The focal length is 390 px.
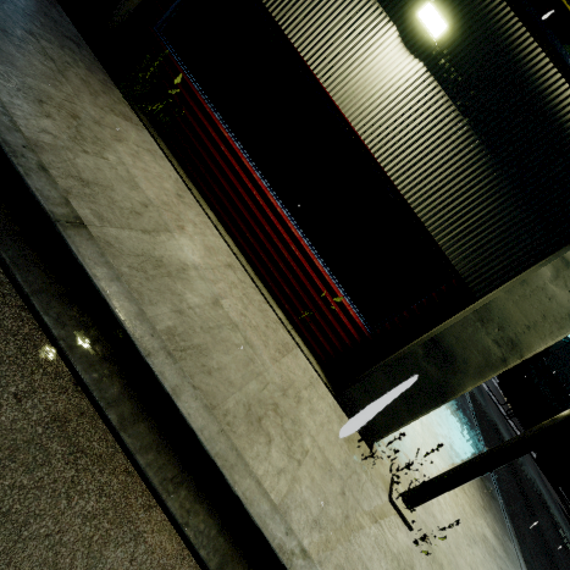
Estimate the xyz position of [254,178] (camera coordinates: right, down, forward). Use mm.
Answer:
(-469, -1678, 6448)

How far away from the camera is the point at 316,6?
5.93 m

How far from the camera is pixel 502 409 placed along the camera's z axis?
3607cm

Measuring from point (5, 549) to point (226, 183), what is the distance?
552cm

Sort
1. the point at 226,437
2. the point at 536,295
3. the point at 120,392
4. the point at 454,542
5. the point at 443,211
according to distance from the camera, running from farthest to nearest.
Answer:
the point at 454,542, the point at 443,211, the point at 536,295, the point at 226,437, the point at 120,392

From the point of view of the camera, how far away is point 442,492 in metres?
4.91

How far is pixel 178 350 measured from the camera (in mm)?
3623

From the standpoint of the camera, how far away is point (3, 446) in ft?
7.60

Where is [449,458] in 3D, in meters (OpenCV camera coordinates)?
(3.92, 4.14, 8.77)

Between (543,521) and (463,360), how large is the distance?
16659 mm

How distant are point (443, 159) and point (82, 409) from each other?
523cm

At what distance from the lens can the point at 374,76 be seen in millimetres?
5718

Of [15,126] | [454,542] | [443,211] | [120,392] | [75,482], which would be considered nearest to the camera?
[75,482]

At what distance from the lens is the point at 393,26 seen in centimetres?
559

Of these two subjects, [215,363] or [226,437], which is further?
[215,363]

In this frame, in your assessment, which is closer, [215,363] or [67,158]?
[215,363]

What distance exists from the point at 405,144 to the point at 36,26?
5111 mm

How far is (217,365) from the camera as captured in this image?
395 cm

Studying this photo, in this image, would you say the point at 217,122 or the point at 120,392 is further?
the point at 217,122

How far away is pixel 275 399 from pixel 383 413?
7.40ft

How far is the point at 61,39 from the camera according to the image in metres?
5.95

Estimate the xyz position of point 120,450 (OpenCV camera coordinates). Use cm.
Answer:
(-118, 121, 284)

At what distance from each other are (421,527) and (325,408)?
7.52 ft
